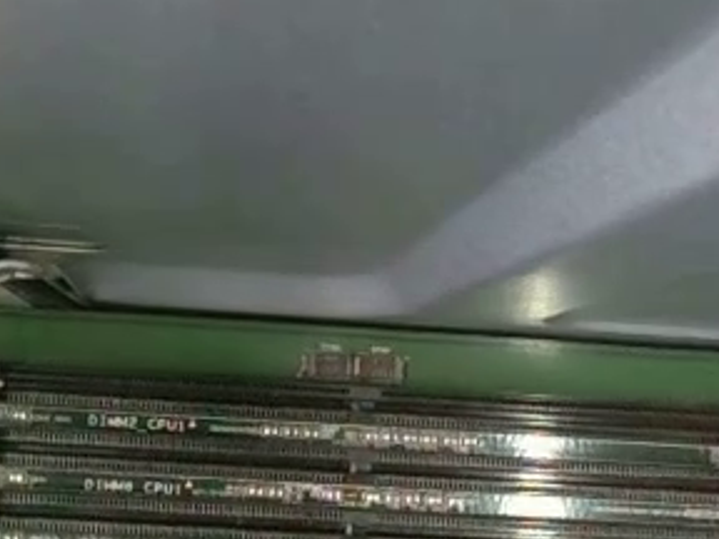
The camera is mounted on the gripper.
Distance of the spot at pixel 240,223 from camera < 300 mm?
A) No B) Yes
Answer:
B) Yes
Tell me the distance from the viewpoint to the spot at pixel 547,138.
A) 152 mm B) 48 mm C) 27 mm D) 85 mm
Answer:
D) 85 mm
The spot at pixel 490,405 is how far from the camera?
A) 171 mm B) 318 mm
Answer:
A) 171 mm
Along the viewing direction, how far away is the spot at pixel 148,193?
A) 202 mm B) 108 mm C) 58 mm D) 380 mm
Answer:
B) 108 mm
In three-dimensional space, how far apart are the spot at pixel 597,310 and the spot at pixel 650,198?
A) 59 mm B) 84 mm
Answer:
A) 59 mm
